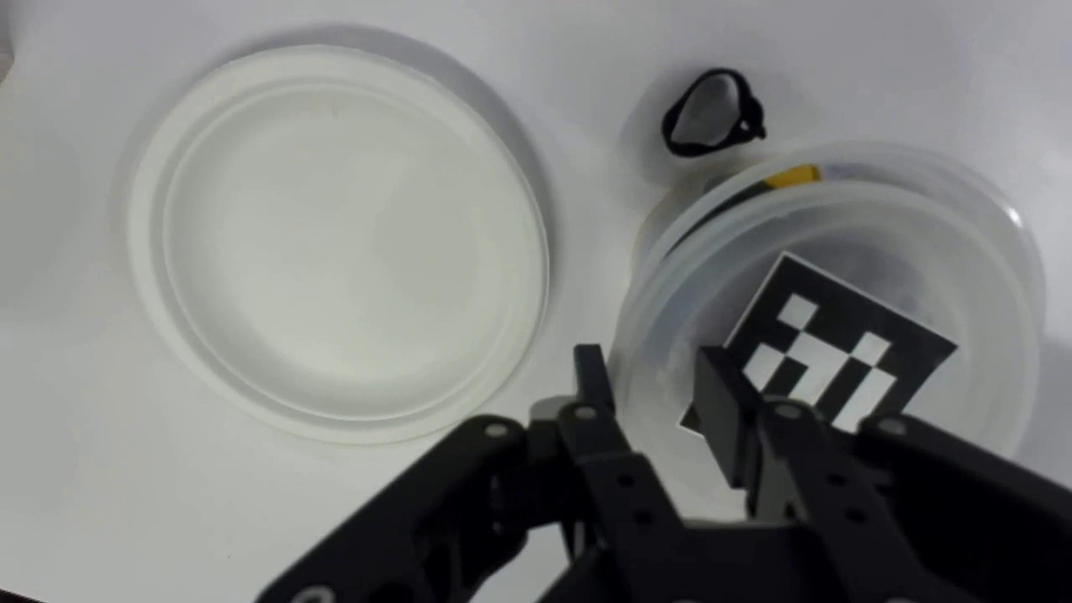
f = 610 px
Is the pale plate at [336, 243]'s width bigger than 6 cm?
Yes.
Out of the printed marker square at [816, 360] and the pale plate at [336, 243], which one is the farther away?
The pale plate.
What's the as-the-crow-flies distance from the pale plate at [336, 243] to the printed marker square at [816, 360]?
166 mm.
